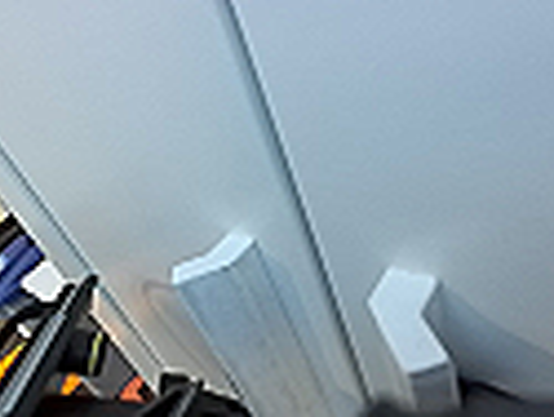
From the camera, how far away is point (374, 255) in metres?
0.118

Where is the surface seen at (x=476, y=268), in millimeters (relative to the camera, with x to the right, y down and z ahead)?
(50, 15, 99)

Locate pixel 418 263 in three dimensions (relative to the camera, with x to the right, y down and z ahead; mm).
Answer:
(39, 15, 110)

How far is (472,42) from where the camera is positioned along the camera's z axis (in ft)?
0.232

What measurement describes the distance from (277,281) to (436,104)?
3.91 inches

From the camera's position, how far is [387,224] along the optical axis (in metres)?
0.108

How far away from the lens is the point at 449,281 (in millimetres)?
106

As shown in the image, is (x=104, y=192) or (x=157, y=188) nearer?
(x=157, y=188)

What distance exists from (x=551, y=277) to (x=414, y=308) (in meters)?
0.031

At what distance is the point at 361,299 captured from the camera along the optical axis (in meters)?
0.136

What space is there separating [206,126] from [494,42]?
88mm

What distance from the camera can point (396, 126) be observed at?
8.9 cm

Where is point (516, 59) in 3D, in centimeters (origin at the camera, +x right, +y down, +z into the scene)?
(4.1, -2.6, 6.8)

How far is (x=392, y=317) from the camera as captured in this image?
10.2cm

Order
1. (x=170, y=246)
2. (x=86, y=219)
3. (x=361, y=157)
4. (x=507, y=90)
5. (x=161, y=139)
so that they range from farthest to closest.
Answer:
1. (x=86, y=219)
2. (x=170, y=246)
3. (x=161, y=139)
4. (x=361, y=157)
5. (x=507, y=90)

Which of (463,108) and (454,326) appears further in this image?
(454,326)

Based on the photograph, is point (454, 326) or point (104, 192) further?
point (104, 192)

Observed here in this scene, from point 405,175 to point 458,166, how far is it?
0.013 meters

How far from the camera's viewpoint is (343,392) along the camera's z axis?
17.9 cm

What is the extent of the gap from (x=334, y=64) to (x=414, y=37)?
19 mm

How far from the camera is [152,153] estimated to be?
6.38 inches

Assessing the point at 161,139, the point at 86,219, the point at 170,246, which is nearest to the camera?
the point at 161,139
